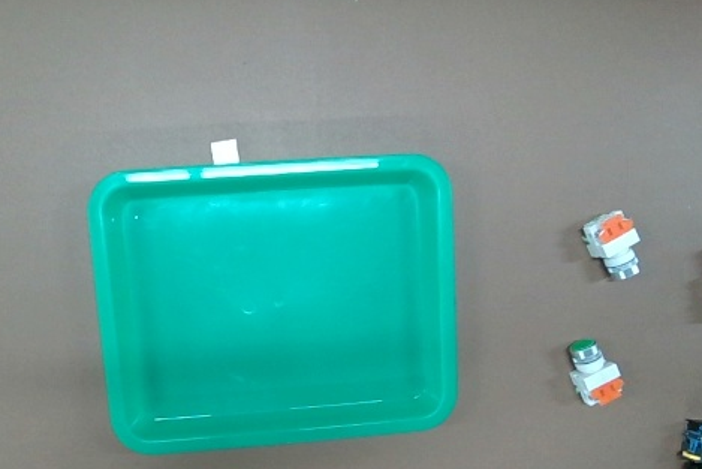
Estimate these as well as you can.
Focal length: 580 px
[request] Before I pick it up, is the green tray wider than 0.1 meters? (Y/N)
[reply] Y
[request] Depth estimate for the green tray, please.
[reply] 0.565 meters
